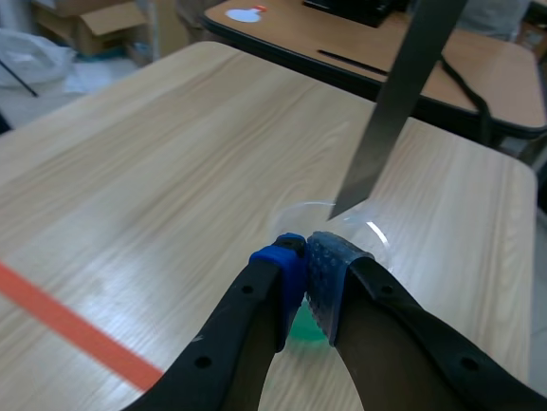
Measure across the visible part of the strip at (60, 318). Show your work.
True size ≈ 1.8 cm
Edge pixels: (53, 329), (66, 309)
Size in pixels = √((66 − 53)² + (329 − 309)²) = 24 px
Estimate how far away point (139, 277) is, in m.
0.33
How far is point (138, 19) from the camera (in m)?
2.05
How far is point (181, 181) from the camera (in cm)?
42.1
